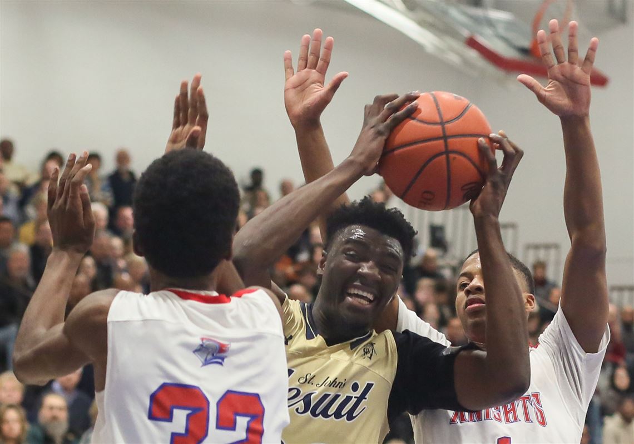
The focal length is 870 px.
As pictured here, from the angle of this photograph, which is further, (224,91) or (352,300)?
(224,91)

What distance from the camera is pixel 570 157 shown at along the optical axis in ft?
10.8

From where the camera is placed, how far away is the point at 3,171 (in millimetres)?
11031

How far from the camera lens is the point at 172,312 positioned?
2.29 meters

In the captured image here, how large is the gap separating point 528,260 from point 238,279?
14.3 metres

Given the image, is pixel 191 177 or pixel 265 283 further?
pixel 265 283

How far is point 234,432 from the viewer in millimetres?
2209

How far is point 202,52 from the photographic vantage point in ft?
47.5

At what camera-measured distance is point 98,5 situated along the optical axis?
1366 cm

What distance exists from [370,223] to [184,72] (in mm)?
11486

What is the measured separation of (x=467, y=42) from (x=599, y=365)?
355 inches

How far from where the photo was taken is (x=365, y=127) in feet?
9.78

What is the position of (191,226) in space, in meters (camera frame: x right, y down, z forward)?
(-0.33, 0.01, 2.29)

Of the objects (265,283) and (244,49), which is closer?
(265,283)

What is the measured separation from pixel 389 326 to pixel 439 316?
24.1 ft

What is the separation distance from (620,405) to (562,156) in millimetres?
6660

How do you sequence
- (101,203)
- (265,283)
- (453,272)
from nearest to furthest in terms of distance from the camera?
1. (265,283)
2. (101,203)
3. (453,272)

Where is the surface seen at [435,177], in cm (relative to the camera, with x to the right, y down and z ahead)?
(41, -15, 303)

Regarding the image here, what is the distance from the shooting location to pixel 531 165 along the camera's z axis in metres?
16.2

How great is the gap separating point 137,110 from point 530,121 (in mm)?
7273

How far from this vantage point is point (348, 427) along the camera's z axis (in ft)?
9.86

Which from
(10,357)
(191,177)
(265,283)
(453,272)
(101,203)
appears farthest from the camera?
(453,272)

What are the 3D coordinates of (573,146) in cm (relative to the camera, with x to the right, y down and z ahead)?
(96, -28, 325)
